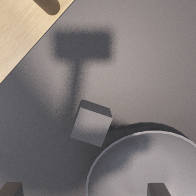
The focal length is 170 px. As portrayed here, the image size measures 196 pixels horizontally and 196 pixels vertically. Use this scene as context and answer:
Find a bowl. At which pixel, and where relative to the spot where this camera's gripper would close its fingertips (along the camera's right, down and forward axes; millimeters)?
[150,165], offset (92, 41, 147)

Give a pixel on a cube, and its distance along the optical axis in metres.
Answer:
(92, 123), 0.203 metres

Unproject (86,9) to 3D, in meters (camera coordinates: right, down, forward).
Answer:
(-0.015, -0.113, 0.211)

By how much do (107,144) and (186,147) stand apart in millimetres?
110

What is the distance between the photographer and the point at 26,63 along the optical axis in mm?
225

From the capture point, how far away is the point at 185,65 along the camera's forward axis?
0.752ft

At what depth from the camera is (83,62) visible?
0.226m

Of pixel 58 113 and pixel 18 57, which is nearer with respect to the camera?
pixel 58 113

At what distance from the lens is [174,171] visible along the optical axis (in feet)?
0.859

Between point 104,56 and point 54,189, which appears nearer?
point 104,56

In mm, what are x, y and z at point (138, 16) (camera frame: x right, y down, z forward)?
(52, -105, 214)

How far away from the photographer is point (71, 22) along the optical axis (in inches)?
8.43

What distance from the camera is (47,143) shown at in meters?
0.252

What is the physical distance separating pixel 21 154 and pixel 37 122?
6.0cm

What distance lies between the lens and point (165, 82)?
0.769ft

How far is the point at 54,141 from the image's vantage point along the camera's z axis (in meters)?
0.252

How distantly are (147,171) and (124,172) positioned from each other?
37mm

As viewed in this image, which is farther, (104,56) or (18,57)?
(18,57)

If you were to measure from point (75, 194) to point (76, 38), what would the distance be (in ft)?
0.804
